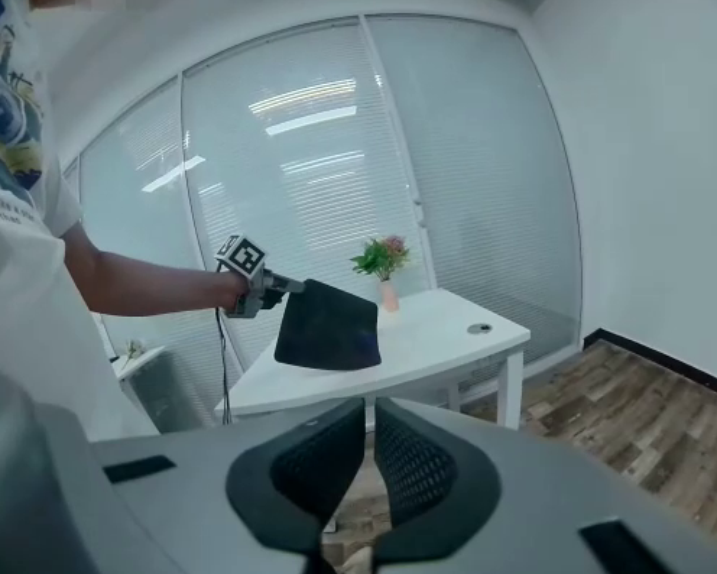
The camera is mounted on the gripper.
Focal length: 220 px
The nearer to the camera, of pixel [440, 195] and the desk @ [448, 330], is the desk @ [448, 330].
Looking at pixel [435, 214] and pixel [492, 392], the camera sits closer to pixel [435, 214].
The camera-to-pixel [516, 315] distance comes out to 108.8 cm.
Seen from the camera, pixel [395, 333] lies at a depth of 66.9 cm.
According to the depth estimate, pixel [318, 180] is 97.7 cm from the camera.
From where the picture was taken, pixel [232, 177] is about 96.7 cm away.
